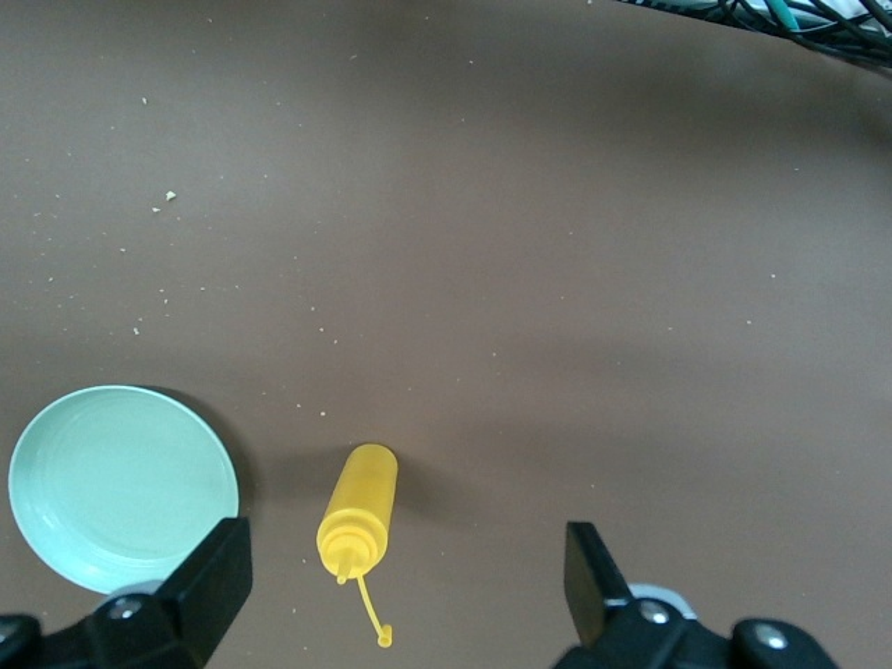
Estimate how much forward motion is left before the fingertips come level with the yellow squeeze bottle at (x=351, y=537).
About 181 millimetres, forward only.
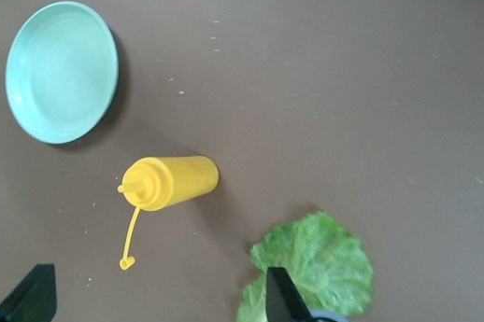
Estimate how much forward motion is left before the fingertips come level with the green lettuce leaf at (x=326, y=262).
About 200 millimetres, forward only.
